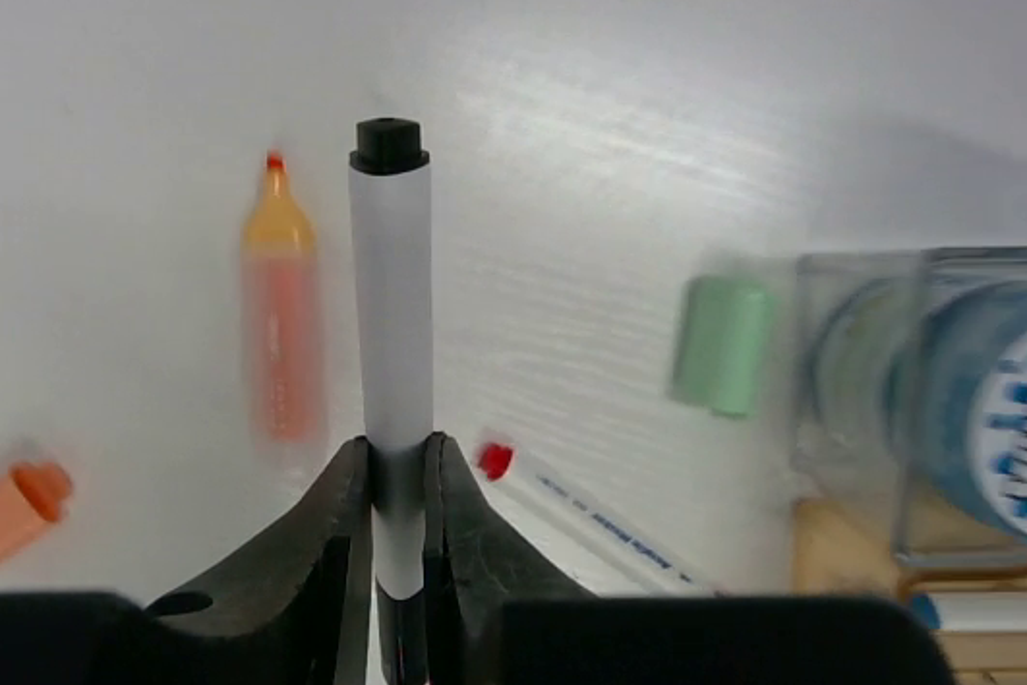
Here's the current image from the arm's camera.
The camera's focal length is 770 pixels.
(1) After the wrist spins the camera 180 degrees about its viewing axis, where does the green eraser appear, right or left?
Solution: Left
(2) To bring the green eraser into the middle of the view after focusing on the blue-patterned roll, should I tell the operator to pan right or left?
Solution: Left
